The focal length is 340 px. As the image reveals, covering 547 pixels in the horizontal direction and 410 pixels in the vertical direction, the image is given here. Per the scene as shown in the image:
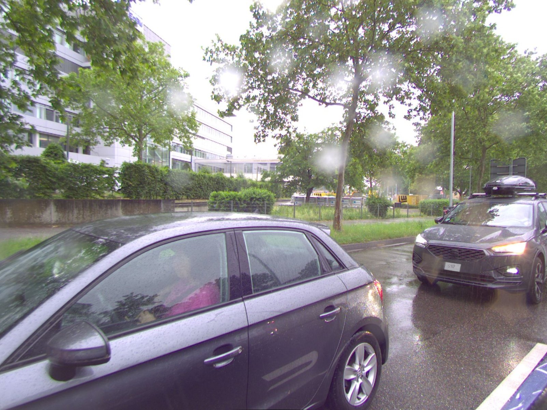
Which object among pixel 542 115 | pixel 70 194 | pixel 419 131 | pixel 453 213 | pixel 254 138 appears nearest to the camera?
pixel 453 213

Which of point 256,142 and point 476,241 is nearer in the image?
point 476,241

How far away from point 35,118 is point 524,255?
55198mm

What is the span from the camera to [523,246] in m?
5.01

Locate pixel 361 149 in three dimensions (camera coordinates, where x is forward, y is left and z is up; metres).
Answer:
(15.69, -4.10, 2.51)

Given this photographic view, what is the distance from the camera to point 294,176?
34.7 meters

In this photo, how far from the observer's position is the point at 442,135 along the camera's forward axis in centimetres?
2326

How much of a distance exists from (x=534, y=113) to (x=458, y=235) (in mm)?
19699

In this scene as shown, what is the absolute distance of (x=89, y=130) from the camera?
28530 mm

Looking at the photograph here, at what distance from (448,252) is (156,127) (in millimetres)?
25050

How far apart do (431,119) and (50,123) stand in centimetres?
4891

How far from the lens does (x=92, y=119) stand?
1149 inches

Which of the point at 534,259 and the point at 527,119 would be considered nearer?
the point at 534,259

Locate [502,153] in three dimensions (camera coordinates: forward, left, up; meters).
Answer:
(26.82, -18.17, 3.93)

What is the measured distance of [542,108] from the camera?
1911 cm

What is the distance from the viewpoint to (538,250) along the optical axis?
517 centimetres

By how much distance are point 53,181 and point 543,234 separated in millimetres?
17325

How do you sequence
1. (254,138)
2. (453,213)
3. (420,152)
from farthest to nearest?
(420,152), (254,138), (453,213)

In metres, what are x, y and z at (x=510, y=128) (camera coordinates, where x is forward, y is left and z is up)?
(21.92, -15.36, 4.77)

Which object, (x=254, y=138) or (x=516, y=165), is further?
(x=516, y=165)

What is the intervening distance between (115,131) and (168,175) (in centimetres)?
1500

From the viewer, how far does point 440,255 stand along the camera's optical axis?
558 centimetres

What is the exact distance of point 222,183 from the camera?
27896 mm
